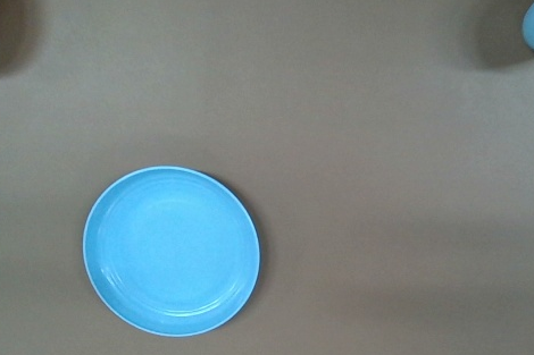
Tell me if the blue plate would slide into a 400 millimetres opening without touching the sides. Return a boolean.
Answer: true
